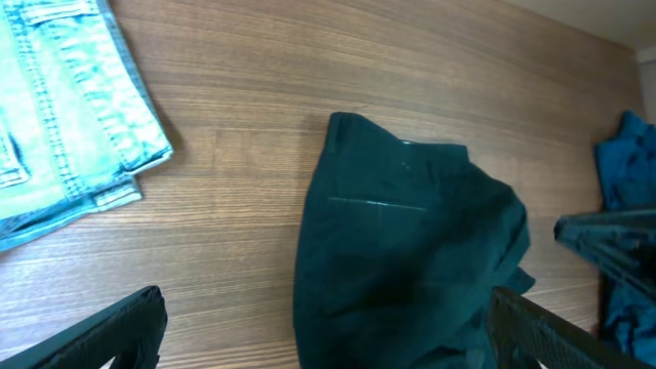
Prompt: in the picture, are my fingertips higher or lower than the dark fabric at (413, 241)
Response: lower

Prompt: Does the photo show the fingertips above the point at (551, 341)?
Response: yes

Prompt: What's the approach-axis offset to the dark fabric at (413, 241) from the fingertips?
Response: 0.280 m

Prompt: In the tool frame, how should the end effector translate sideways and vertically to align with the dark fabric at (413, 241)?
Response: 0.109 m right, 0.180 m down

